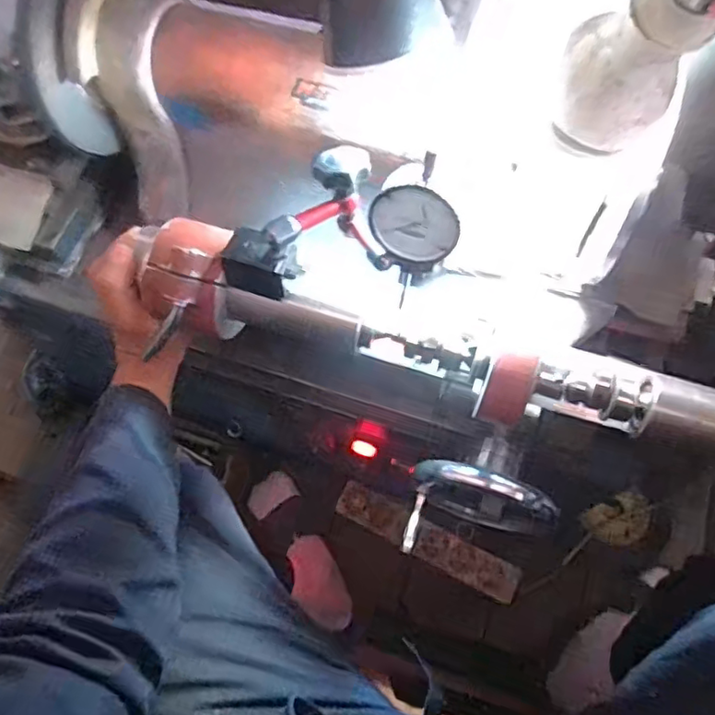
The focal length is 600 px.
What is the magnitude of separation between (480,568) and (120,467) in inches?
23.90

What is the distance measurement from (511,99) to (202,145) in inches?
11.16

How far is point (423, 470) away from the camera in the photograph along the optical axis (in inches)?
21.05

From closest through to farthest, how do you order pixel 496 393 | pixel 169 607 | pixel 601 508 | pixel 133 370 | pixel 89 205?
pixel 496 393
pixel 169 607
pixel 133 370
pixel 89 205
pixel 601 508

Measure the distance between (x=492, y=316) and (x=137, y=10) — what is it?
420 millimetres

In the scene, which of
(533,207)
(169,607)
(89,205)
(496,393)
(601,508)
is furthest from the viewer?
(601,508)

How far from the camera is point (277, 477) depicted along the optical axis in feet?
2.982

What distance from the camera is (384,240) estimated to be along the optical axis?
37.3 cm

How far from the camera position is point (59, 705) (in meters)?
0.319

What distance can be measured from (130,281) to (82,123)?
215 mm

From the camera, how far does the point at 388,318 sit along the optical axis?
63.0 cm

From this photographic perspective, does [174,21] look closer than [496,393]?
No

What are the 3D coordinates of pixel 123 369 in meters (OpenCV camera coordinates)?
(-0.191, 0.009, 0.488)

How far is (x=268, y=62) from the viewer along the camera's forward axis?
480 mm

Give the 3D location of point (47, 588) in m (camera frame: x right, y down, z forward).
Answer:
(-0.206, 0.153, 0.397)

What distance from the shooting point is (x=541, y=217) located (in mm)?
536

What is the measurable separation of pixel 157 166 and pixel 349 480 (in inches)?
20.64

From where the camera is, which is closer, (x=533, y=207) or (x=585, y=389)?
(x=585, y=389)

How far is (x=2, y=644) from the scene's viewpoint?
0.356 m

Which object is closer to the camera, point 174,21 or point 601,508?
point 174,21

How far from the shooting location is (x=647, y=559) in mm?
874

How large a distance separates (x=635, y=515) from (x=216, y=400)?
632mm

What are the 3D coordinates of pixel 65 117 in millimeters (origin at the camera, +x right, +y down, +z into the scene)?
(-262, -216, 538)
